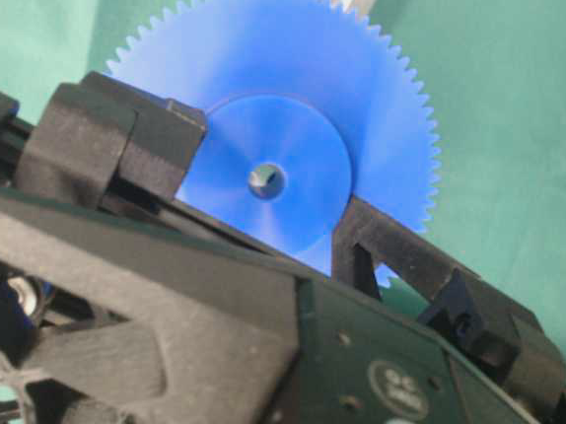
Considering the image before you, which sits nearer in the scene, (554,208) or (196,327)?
(196,327)

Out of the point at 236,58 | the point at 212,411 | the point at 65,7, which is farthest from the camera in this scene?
the point at 65,7

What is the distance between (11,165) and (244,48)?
71 millimetres

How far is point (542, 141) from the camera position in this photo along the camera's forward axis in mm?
294

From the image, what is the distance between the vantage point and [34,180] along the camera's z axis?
4.36 inches

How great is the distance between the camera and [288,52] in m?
0.17

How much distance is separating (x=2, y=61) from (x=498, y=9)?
214 mm

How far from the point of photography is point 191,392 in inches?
3.46

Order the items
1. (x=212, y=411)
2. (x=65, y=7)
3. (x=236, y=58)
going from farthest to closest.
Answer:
(x=65, y=7) > (x=236, y=58) > (x=212, y=411)

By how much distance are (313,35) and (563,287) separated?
21.3 cm

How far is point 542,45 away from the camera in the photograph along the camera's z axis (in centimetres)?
28.3

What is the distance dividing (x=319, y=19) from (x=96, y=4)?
143 millimetres

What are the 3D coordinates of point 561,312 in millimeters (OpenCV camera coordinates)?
(137, 49, 316)

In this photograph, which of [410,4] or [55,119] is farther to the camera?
[410,4]

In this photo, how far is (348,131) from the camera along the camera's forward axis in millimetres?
171

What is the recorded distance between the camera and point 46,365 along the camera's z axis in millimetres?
95

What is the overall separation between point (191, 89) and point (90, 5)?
12.9cm

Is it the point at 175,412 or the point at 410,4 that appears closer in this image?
the point at 175,412

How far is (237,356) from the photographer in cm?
8.8

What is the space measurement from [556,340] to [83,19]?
26.8 cm

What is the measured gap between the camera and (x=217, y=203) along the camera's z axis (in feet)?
0.57

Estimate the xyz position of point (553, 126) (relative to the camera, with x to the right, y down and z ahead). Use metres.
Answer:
(0.122, -0.039, 0.293)

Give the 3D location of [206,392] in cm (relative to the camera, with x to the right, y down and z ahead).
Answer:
(-1.1, 2.5, 8.8)
